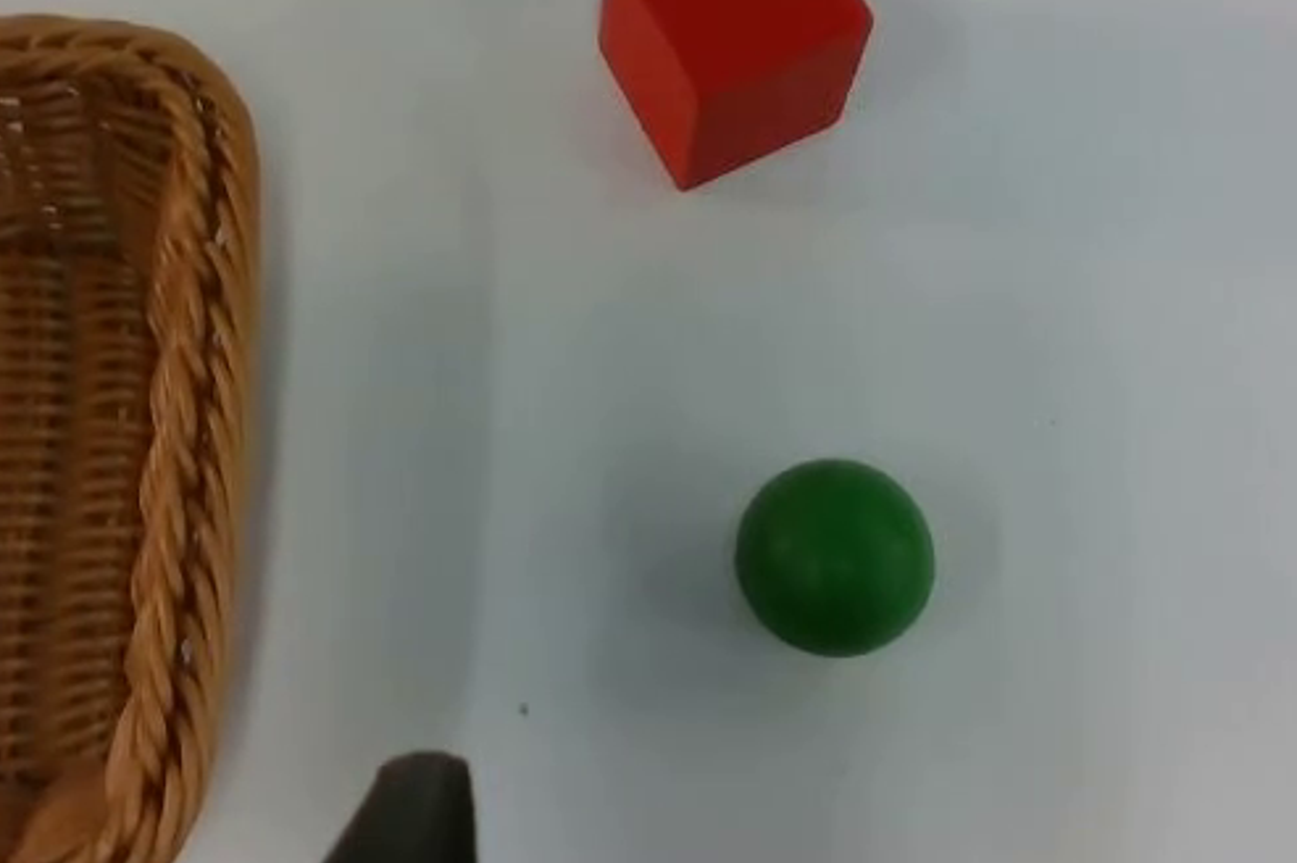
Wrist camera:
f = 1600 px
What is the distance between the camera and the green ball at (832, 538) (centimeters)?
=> 34.5 cm
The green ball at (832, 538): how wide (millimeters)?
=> 43 mm
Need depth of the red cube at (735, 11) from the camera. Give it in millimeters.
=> 380 mm
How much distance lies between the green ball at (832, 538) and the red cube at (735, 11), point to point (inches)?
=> 5.1 in
